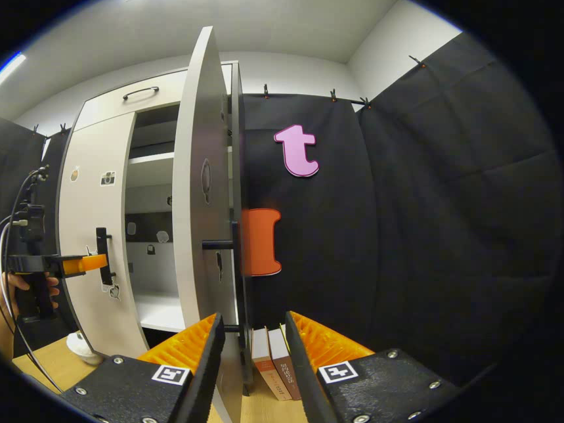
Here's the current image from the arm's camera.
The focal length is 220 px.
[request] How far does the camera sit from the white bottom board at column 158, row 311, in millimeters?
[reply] 476 mm.
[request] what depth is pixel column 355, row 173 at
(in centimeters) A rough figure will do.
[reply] 98 cm.
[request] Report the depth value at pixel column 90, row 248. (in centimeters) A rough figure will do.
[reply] 35 cm.
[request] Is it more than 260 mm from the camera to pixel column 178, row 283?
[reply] Nope.
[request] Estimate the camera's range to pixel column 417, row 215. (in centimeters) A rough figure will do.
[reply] 77 cm.
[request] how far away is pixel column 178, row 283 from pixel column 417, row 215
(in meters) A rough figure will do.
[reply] 0.91 m.
